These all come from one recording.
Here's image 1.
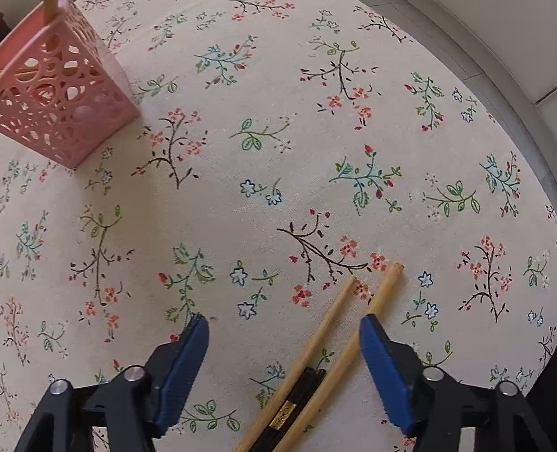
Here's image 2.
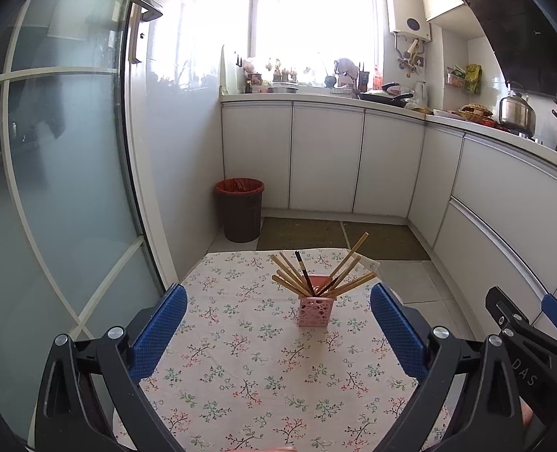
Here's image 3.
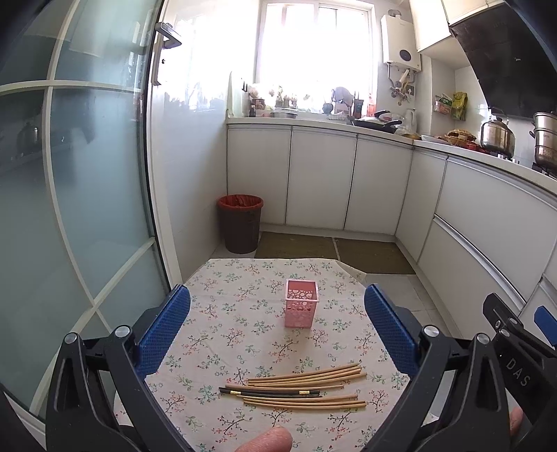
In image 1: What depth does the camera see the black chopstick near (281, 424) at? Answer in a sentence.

Its depth is about 0.123 meters.

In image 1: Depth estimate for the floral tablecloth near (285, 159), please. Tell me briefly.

Roughly 0.155 meters.

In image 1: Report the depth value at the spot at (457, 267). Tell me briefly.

Around 0.141 meters.

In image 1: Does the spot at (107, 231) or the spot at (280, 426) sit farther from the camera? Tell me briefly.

Looks like the spot at (107, 231).

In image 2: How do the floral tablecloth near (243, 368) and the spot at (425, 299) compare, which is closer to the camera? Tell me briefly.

Looks like the floral tablecloth near (243, 368).

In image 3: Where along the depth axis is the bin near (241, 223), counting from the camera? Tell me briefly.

1.164 meters.

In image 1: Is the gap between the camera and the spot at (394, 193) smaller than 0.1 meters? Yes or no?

No

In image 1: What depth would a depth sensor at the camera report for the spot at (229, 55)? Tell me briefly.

0.172 meters from the camera.

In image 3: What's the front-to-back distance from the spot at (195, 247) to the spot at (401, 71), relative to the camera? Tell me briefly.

Roughly 0.271 meters farther from the camera.

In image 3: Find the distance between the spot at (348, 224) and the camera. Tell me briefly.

1.414 meters, roughly.

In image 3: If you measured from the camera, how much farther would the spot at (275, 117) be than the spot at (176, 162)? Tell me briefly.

Roughly 0.789 meters farther from the camera.

